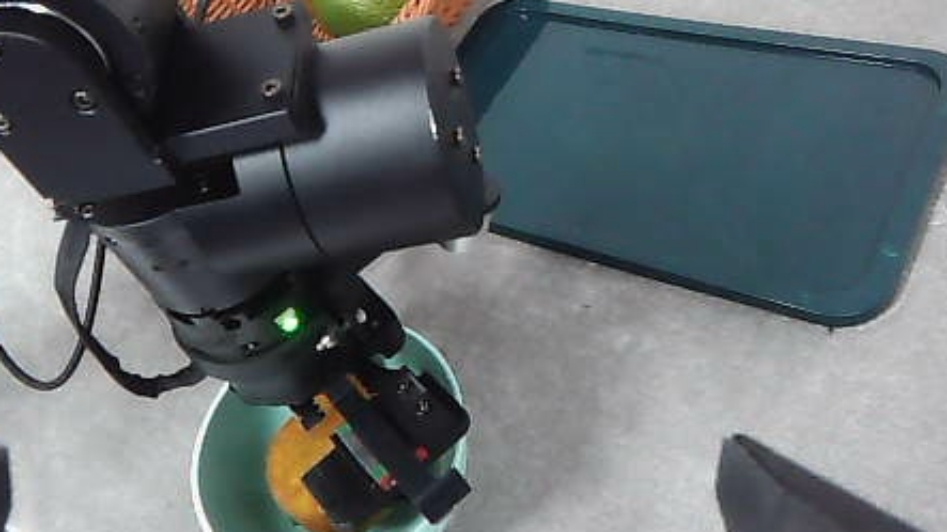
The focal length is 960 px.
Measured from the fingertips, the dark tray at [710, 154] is 40.7 centimeters away.
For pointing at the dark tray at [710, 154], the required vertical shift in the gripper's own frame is down.
